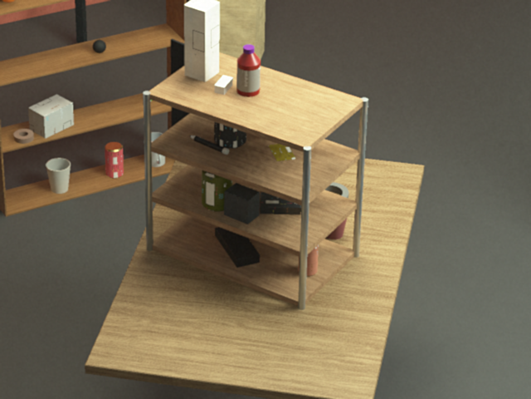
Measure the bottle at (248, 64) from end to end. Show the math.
Real size ≈ 14.4 cm
Edge pixels: (248, 44), (248, 96)
Apparent size = 96 - 44 = 52 px
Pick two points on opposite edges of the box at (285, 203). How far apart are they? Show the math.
Real size ≈ 10.5 cm
Edge pixels: (261, 203), (299, 204)
Apparent size = √((299 - 261)² + (204 - 203)²) = 38 px
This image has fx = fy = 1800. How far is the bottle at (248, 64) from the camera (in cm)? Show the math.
Depth = focal length × real size / apparent size = 1800 × 14.4 / 52 = 498.5 cm
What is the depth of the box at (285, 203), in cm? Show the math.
Depth = focal length × real size / apparent size = 1800 × 10.5 / 38 = 497.4 cm
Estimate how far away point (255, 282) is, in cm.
498.8
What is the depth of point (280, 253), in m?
5.104
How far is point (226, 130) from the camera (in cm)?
490.8
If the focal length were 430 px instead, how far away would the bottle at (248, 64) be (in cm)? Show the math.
Depth = focal length × real size / apparent size = 430 × 14.4 / 52 = 119.1 cm
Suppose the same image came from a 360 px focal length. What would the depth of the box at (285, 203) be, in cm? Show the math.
Depth = focal length × real size / apparent size = 360 × 10.5 / 38 = 99.5 cm
